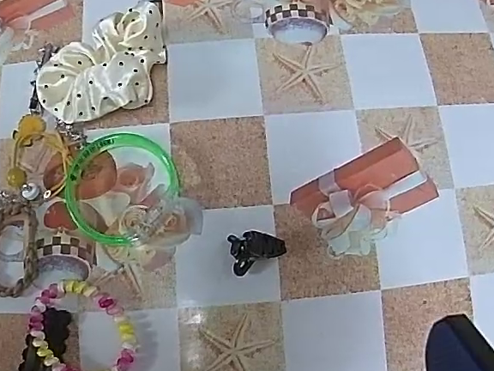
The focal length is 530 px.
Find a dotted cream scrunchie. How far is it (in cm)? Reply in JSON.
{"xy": [98, 75], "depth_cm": 33.9}
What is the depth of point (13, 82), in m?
0.39
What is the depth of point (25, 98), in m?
0.38
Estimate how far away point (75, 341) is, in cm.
32.7
